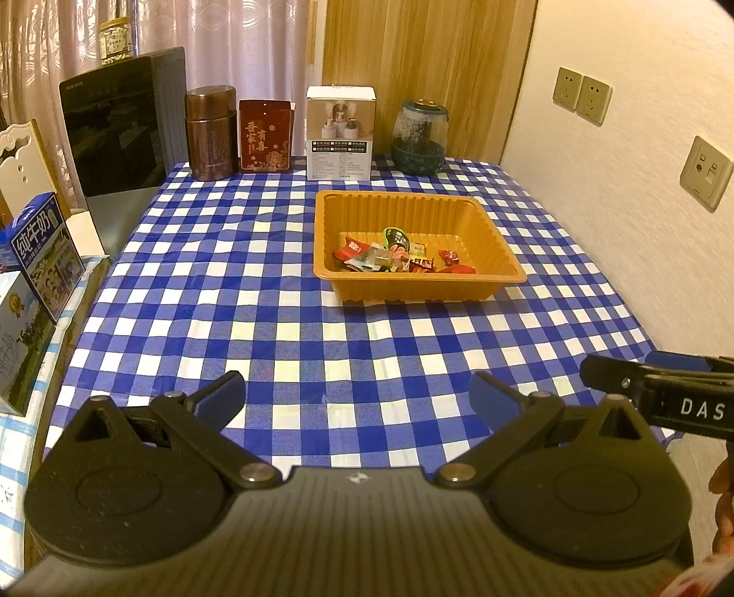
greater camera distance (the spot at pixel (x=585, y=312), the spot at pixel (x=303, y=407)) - the spot at pixel (x=585, y=312)
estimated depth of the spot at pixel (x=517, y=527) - 4 centimeters
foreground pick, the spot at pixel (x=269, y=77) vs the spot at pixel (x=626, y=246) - the spot at pixel (x=626, y=246)
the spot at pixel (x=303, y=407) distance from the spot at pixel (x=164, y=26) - 167 centimeters
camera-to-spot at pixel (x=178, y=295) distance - 41 centimeters
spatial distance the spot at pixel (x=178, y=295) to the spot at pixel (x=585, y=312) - 61 centimeters
